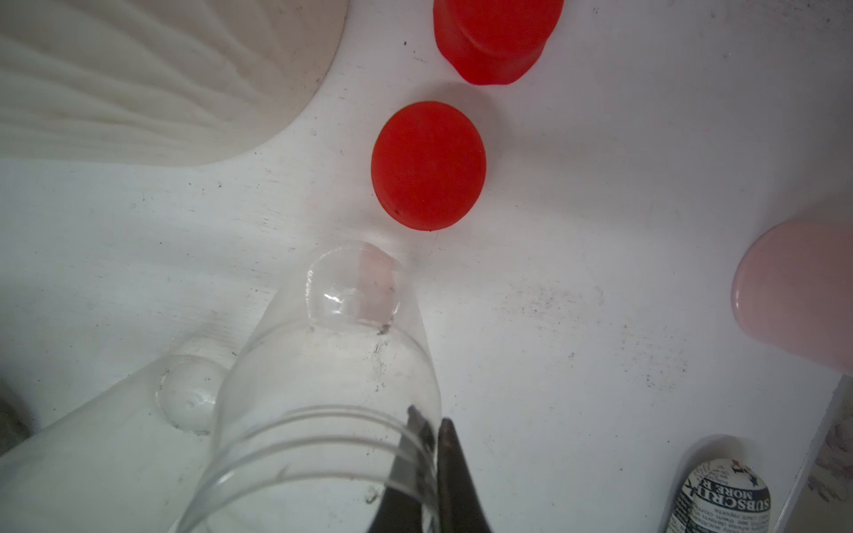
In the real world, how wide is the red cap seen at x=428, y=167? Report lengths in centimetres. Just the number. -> 6.4
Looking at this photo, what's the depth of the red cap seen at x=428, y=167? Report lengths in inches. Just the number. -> 6.6
